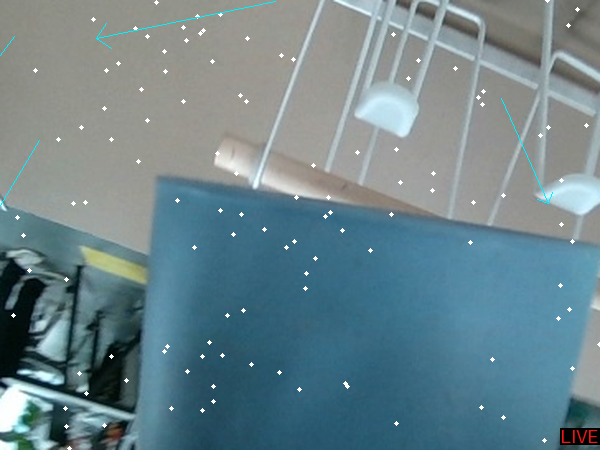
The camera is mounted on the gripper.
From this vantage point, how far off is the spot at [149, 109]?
The spot at [149, 109] sits about 59.7 centimeters away.
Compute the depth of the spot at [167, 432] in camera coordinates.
I'd estimate 10.4 centimeters.
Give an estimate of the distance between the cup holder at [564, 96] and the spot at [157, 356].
About 36.3 centimeters apart.
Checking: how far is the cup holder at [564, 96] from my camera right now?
The cup holder at [564, 96] sits about 39.5 centimeters away.
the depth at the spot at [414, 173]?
That's 54.9 centimeters.
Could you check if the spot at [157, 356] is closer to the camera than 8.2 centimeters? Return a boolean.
false
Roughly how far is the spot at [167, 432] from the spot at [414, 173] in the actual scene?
About 46.7 centimeters.
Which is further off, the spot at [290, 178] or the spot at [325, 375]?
The spot at [290, 178] is further.
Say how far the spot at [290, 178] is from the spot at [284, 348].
I'd say 16.5 centimeters.
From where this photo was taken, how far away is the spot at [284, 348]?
I'd say 9.6 centimeters.
